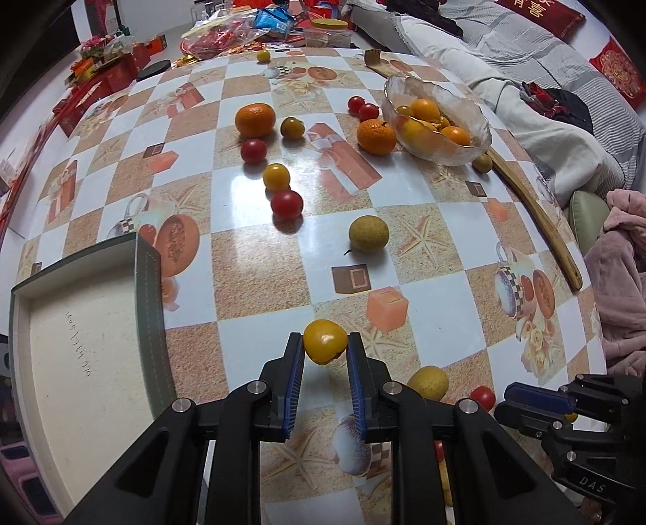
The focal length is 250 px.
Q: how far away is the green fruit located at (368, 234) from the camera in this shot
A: roughly 15.9 centimeters
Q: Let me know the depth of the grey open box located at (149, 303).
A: roughly 12.9 centimeters
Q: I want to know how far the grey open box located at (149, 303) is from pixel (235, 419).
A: roughly 11.2 centimeters
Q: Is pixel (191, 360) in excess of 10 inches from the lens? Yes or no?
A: no
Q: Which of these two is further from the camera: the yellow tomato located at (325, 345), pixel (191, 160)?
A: pixel (191, 160)
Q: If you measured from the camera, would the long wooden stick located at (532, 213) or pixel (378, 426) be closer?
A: pixel (378, 426)
